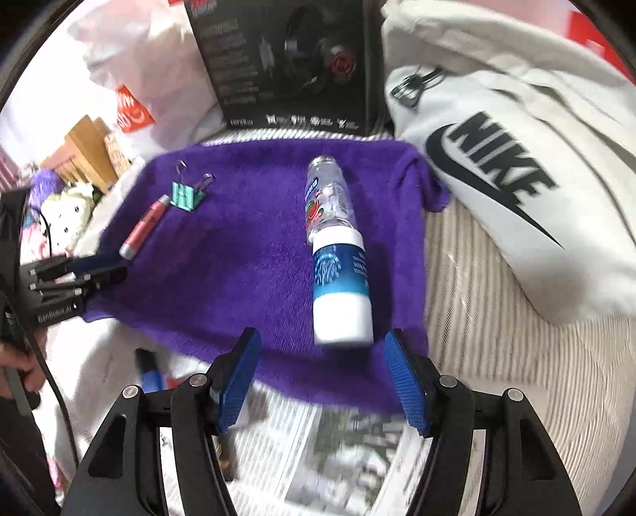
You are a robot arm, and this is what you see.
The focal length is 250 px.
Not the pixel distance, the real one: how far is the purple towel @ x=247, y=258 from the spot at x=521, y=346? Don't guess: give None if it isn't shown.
approximately 24 centimeters

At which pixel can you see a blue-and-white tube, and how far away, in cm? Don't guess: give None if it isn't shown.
x=341, y=286, 14 centimeters

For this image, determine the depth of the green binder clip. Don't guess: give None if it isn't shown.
approximately 23 centimeters

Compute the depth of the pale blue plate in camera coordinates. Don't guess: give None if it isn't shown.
None

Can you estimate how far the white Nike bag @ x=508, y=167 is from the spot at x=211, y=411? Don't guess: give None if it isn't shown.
approximately 22 centimeters

